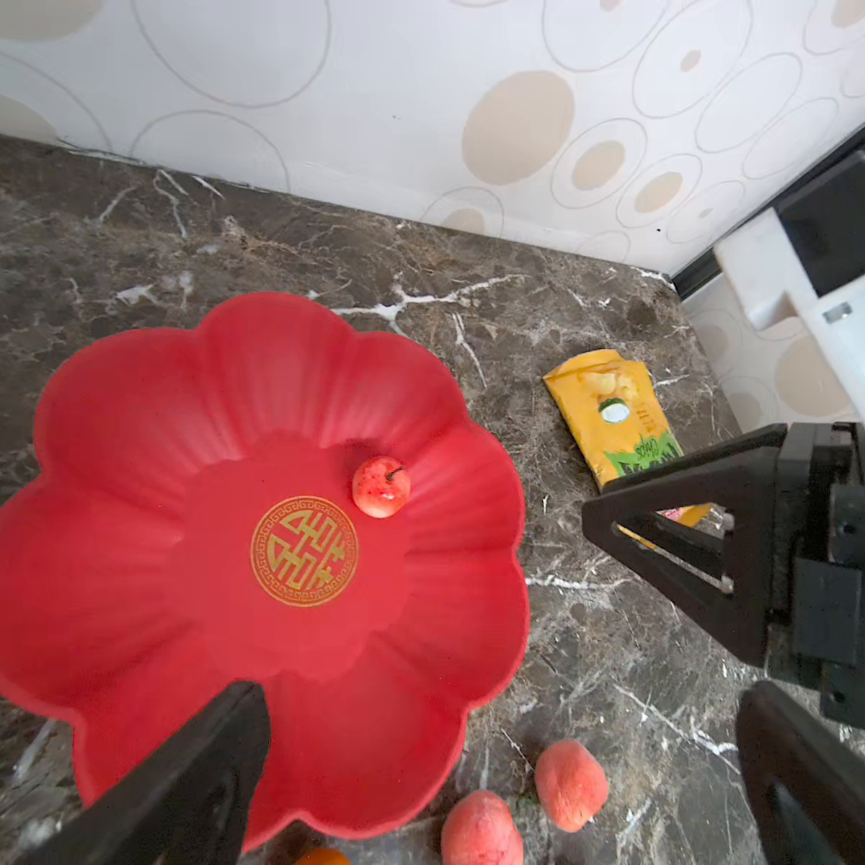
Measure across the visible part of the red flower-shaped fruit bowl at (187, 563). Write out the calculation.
Actual span: about 22.8 cm
Edges: (38, 477), (504, 687)
Span in pixels = sqrt((504 - 38)^2 + (687 - 477)^2) = 511 px
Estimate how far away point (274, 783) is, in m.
0.199
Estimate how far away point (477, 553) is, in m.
0.308
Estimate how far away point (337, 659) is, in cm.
26.8
